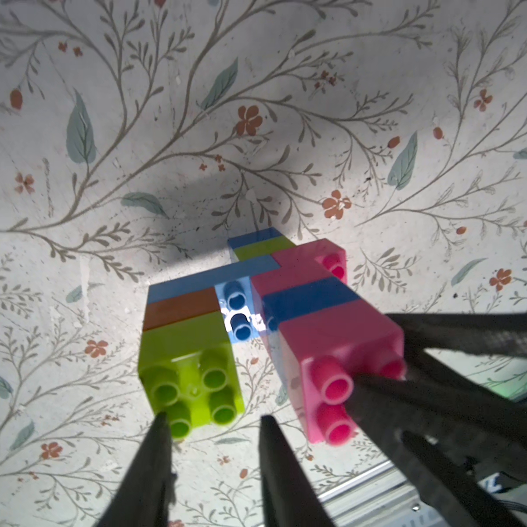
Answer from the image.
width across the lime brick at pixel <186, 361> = 0.03 m
